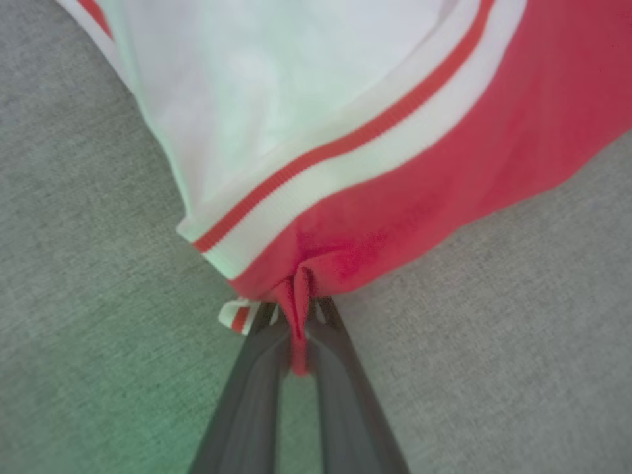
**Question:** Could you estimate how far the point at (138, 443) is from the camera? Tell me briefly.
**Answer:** Seen from the camera, the point at (138, 443) lies at a depth of 93 mm.

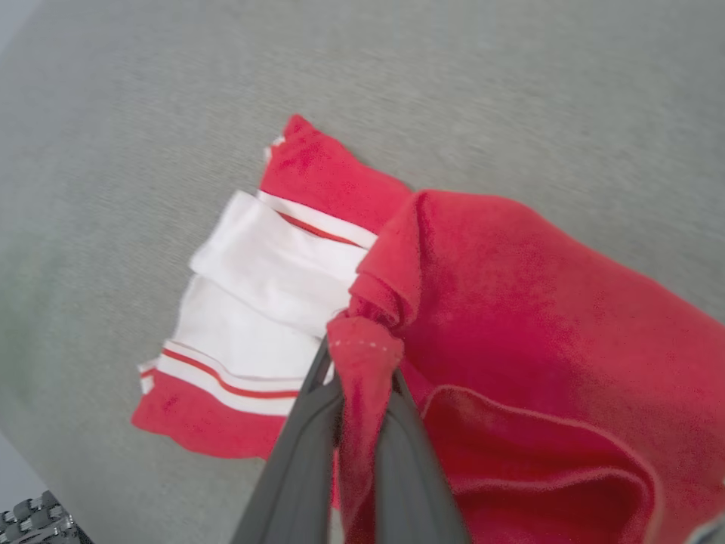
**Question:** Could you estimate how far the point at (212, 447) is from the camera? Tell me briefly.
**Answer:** Seen from the camera, the point at (212, 447) lies at a depth of 183 mm.

